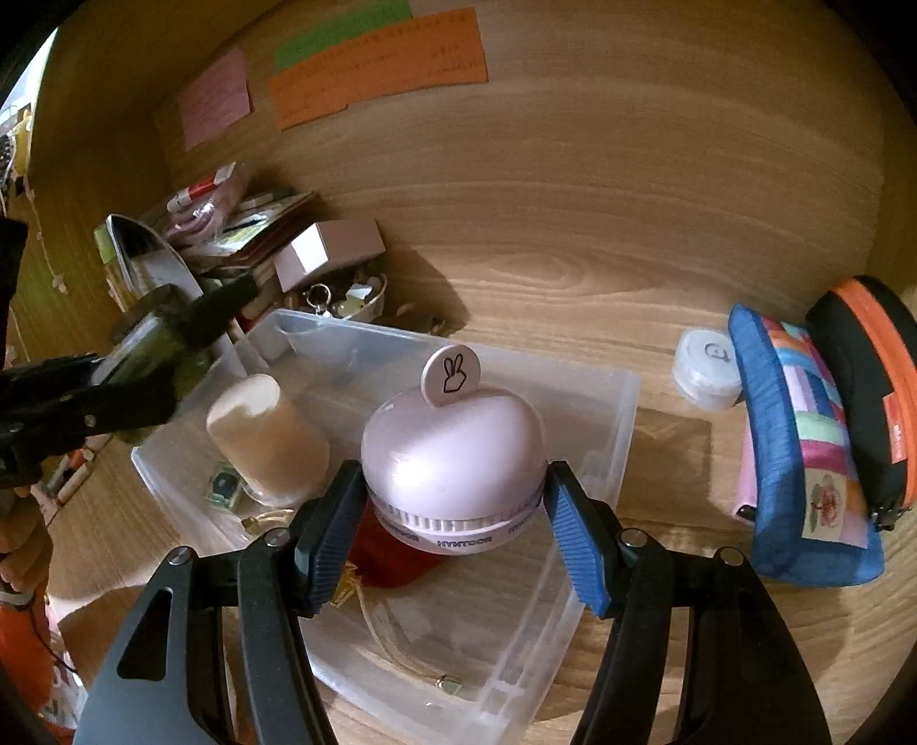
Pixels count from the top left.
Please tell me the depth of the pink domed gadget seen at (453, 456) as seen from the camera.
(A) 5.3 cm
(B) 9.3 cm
(B) 9.3 cm
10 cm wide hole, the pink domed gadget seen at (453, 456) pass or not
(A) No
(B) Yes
(B) Yes
